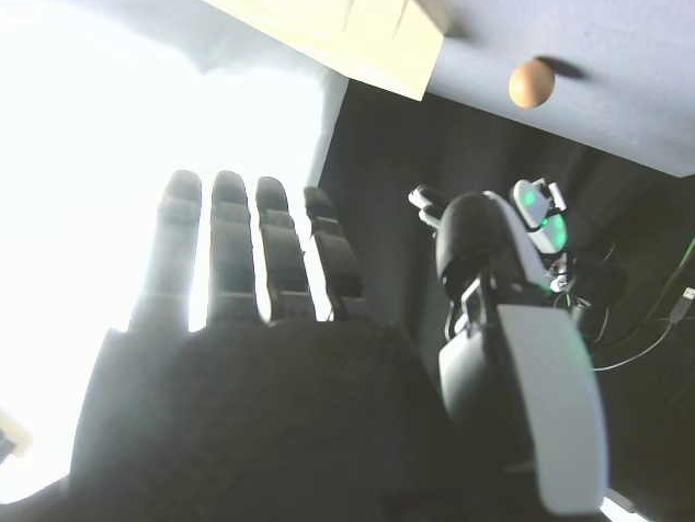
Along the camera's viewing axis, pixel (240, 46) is 20.3 in out.
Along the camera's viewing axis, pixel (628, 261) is 27.1 in out.
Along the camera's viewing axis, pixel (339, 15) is 10.5 in out.
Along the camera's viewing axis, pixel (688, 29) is 7.4 in out.
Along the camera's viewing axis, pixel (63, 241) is 16.6 in out.
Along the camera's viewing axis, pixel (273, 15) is 10.3 in out.
